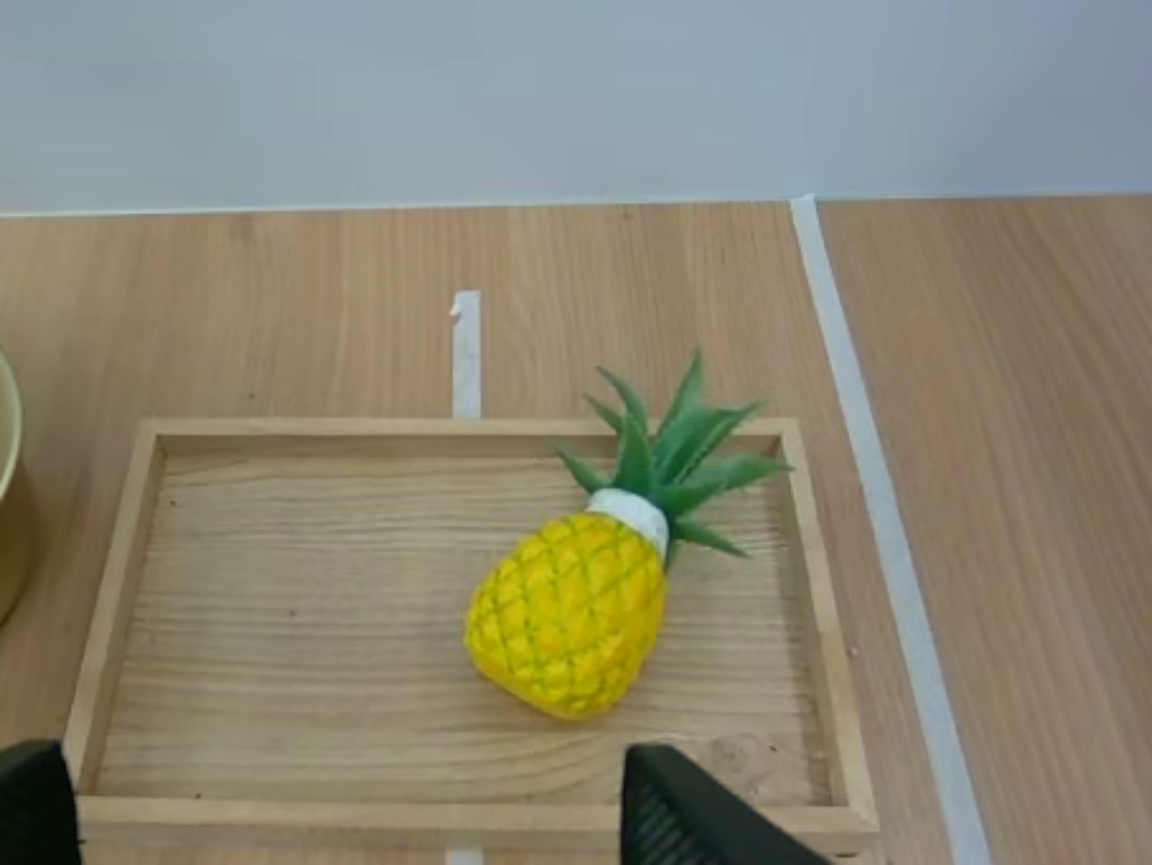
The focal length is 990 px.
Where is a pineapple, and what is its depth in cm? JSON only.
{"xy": [563, 624], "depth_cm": 29.9}
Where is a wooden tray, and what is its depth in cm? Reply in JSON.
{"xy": [281, 688], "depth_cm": 34.9}
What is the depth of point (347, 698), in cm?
34.7
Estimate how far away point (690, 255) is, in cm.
46.4
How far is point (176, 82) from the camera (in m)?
0.431
